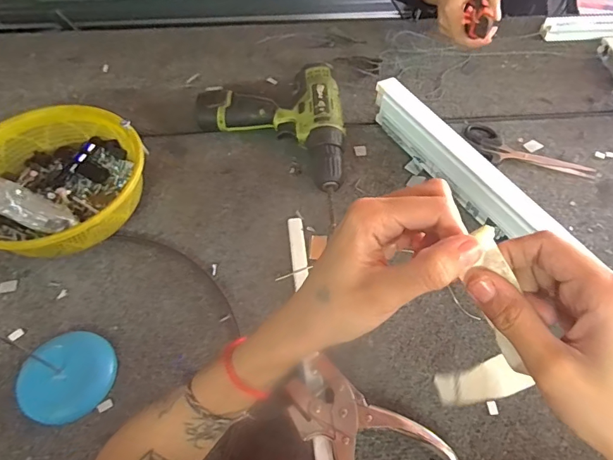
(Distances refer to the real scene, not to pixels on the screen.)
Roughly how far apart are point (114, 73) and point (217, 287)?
43.7 cm

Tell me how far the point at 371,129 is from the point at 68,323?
1.413ft

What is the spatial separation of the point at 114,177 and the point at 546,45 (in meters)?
0.686

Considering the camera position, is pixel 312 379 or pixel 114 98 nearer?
pixel 312 379

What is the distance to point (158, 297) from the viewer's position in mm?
479

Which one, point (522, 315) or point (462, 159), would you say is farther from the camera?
point (462, 159)

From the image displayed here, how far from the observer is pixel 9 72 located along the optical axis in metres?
0.717

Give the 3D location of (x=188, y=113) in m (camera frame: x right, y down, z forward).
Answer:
(-0.161, -0.160, 0.646)

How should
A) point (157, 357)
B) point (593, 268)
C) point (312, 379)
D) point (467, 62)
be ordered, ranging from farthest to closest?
1. point (467, 62)
2. point (157, 357)
3. point (312, 379)
4. point (593, 268)

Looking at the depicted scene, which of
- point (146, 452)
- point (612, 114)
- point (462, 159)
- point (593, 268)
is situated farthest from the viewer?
point (612, 114)

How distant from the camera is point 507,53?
697 mm

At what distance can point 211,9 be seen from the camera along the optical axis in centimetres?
137.4

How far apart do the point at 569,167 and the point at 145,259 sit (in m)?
0.537

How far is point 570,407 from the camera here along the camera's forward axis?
174 millimetres

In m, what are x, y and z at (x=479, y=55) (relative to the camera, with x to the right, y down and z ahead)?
(0.279, -0.275, 0.695)

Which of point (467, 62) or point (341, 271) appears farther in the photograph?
point (467, 62)

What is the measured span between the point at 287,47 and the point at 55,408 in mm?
590

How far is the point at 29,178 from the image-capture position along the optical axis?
556mm

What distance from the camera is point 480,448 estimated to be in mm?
367

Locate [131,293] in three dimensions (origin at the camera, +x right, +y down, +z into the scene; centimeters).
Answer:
(-18.4, 7.0, 48.3)

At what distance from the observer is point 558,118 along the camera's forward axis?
0.600m

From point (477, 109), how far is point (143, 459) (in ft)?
1.924

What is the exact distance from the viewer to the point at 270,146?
0.596 m
